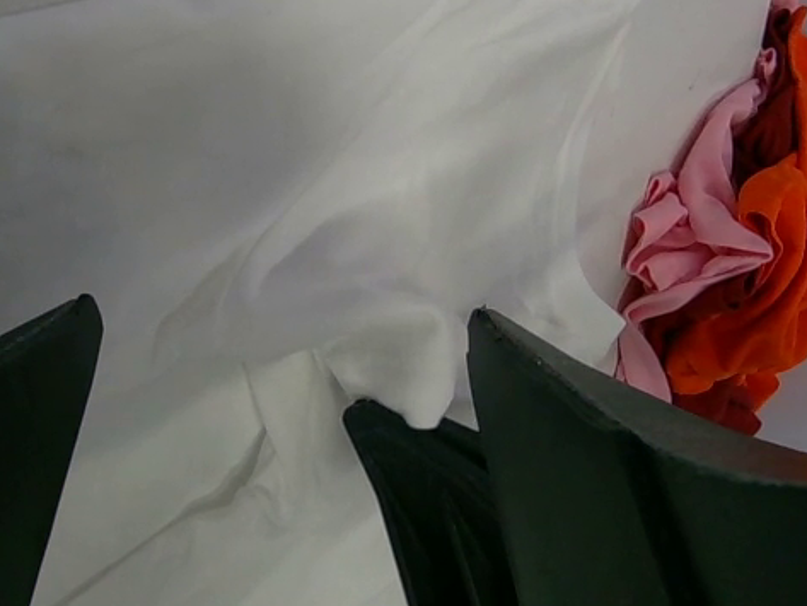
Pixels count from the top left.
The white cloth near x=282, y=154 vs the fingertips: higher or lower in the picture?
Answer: In the picture, the white cloth near x=282, y=154 appears higher than the fingertips.
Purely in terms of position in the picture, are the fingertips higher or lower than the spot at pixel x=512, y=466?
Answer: In the picture, the fingertips appear higher than the spot at pixel x=512, y=466.
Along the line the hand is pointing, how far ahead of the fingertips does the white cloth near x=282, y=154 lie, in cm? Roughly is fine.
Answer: For the fingertips to be even with the white cloth near x=282, y=154, the arm must advance 7 centimetres.
